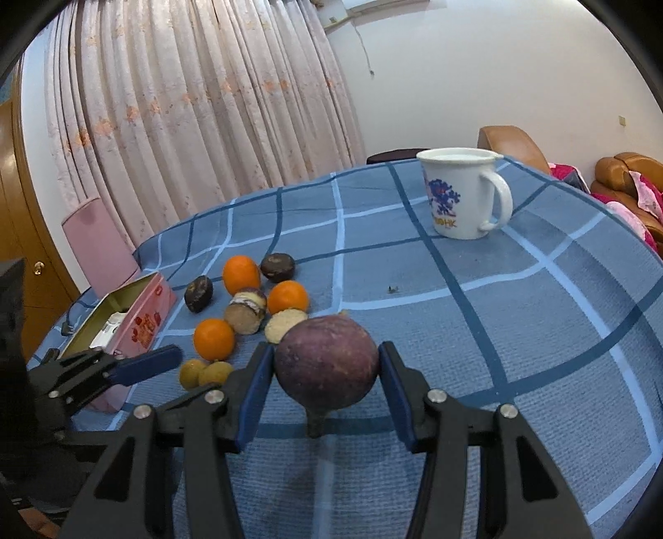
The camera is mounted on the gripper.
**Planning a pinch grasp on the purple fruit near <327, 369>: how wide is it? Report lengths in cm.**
around 4.4 cm

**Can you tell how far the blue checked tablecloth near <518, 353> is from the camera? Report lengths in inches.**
around 4.9 in

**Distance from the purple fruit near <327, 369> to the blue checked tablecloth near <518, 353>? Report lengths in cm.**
around 12.8 cm

